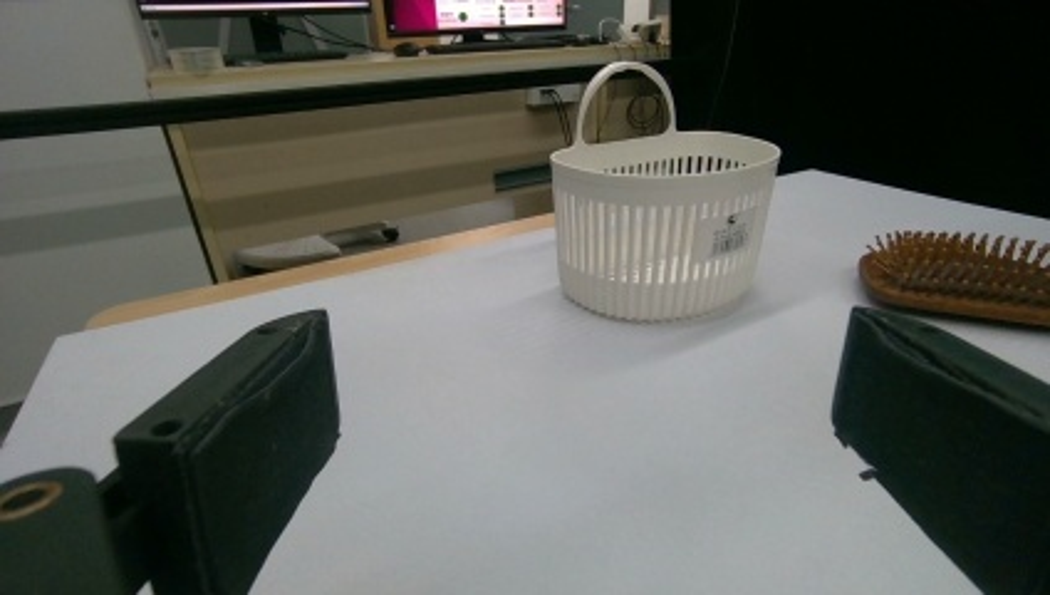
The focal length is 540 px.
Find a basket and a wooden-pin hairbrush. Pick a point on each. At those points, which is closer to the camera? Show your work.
Basket: at (662, 197), depth ~ 31.5 cm
Wooden-pin hairbrush: at (949, 273), depth ~ 35.5 cm
Compare the depths: 31.5 < 35.5
Closer: basket
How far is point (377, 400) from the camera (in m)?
0.297
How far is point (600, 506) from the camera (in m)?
0.224
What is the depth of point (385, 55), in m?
1.505
